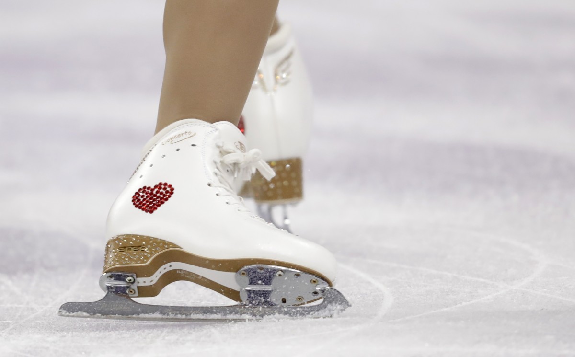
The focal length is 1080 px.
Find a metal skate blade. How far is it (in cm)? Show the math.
Position in the image: (198, 314)
Edges: (58, 314), (348, 307)
Size in the image = √((348 - 58)² + (314 - 307)²) = 290 px
Physical size ≈ 27.3 cm
Distance from the camera = focal length · physical size / size in the image = 1080 · 27.3 / 290 = 101.7 cm
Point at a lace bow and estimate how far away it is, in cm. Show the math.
Position in the image: (248, 164)
Edges: (222, 157), (275, 172)
Size in the image = √((275 - 222)² + (172 - 157)²) = 55 px
Physical size ≈ 5.7 cm
Distance from the camera = focal length · physical size / size in the image = 1080 · 5.7 / 55 = 111.9 cm
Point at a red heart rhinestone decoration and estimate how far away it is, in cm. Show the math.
Position in the image: (152, 196)
Edges: (133, 204), (173, 188)
Size in the image = √((173 - 133)² + (204 - 188)²) = 43 px
Physical size ≈ 4.2 cm
Distance from the camera = focal length · physical size / size in the image = 1080 · 4.2 / 43 = 105.5 cm
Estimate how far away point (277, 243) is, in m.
1.006
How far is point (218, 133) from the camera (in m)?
1.090
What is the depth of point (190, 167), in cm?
106.4
